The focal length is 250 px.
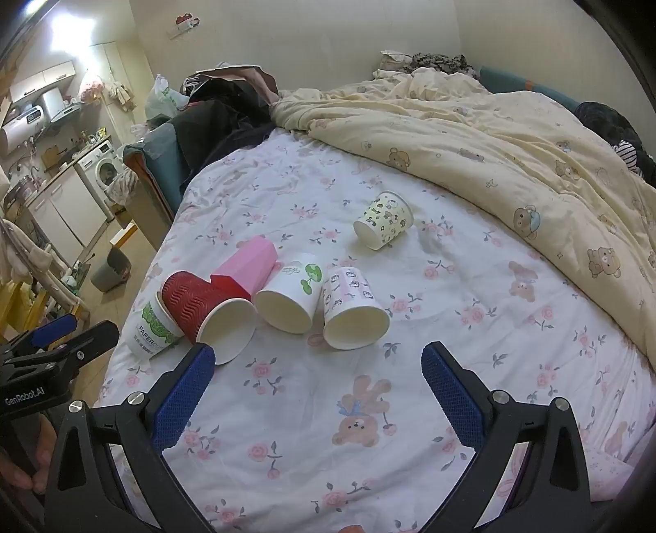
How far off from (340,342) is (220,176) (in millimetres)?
559

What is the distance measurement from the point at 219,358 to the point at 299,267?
14.7 centimetres

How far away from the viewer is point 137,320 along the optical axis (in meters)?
0.27

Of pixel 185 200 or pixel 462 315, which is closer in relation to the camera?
pixel 462 315

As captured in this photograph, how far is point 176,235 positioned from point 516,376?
60.1 cm

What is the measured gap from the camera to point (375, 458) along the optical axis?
0.18 m

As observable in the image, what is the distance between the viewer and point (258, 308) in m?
0.29

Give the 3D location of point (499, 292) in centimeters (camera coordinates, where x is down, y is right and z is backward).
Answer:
(2.5, 23.6, -26.4)

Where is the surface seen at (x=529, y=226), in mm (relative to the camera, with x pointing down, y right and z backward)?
(-72, 322, -279)

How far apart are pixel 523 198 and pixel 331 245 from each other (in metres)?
0.33

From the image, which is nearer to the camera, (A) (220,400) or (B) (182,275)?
(A) (220,400)

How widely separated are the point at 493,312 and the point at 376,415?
7.29 inches

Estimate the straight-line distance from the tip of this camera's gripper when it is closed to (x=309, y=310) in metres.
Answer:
0.13

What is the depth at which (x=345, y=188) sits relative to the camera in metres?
0.49

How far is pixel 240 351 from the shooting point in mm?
292

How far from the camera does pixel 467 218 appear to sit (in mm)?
356

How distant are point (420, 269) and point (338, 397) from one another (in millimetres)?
203

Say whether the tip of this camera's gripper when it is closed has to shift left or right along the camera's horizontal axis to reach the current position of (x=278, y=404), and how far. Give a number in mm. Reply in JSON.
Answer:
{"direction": "left", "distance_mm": 43}

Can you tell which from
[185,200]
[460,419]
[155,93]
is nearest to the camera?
[460,419]

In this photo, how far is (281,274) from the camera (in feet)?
0.93

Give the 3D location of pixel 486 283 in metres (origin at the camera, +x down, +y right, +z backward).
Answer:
(0.013, 0.223, -0.280)

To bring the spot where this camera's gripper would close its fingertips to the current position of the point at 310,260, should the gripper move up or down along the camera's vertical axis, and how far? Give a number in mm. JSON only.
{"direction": "up", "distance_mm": 52}

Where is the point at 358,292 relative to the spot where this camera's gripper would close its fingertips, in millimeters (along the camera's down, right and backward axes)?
(-17, 39, -119)

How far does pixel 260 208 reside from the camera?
0.49 meters

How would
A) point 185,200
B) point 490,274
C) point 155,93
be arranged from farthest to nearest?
1. point 155,93
2. point 185,200
3. point 490,274

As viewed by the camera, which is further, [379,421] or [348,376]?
[348,376]

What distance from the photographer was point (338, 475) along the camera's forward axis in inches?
6.87
